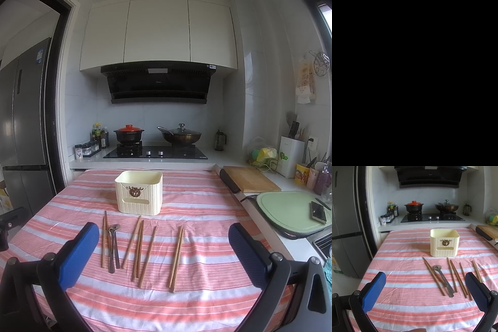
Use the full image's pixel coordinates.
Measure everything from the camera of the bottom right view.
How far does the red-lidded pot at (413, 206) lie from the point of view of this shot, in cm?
103.8 centimeters
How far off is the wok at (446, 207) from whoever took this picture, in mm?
966 millimeters
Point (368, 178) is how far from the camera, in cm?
61.0 centimeters
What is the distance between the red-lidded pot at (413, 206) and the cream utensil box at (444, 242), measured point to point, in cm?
75.6 centimeters
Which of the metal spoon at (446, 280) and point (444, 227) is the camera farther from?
point (444, 227)
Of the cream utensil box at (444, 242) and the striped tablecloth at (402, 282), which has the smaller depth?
the striped tablecloth
